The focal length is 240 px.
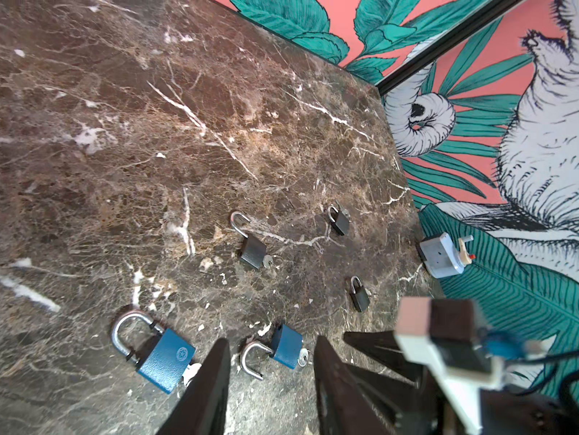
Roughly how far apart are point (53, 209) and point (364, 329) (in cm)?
43.2

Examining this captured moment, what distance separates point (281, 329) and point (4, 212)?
27.2 cm

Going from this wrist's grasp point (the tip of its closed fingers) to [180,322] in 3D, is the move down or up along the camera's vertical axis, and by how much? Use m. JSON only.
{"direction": "down", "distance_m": 0.047}

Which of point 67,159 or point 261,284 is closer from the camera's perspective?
point 67,159

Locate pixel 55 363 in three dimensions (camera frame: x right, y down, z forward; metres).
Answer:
(-0.172, 0.100, 0.168)

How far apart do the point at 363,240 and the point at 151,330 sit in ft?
1.24

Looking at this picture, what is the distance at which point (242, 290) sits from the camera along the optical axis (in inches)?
11.16

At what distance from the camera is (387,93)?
0.79 meters

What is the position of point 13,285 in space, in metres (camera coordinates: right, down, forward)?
(-0.200, 0.047, 0.161)

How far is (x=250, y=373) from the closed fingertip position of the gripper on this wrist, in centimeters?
20.2

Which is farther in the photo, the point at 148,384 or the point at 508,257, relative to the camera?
the point at 508,257

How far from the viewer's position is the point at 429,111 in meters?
0.72

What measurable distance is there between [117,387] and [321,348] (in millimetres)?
200

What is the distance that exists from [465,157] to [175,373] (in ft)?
2.52

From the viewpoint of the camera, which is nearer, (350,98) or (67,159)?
(67,159)

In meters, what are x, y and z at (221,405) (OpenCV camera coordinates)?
(-0.023, 0.058, 0.080)

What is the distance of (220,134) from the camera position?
316 millimetres

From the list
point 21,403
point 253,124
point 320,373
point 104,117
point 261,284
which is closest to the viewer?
point 320,373

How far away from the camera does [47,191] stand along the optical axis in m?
0.18

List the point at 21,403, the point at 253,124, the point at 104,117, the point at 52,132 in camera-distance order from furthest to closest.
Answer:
the point at 253,124 > the point at 104,117 > the point at 52,132 > the point at 21,403

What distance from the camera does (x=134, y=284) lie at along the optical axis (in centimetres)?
21.2

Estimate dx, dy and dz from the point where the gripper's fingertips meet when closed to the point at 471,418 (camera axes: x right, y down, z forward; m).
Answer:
(0.130, 0.077, 0.083)

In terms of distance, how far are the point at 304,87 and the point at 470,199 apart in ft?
1.69

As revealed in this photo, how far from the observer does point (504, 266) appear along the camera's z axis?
0.63m

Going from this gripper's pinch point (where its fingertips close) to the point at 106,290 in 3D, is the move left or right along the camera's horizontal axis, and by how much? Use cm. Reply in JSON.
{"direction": "left", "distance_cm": 14.8}

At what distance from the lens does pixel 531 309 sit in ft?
2.00

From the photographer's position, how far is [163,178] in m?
0.25
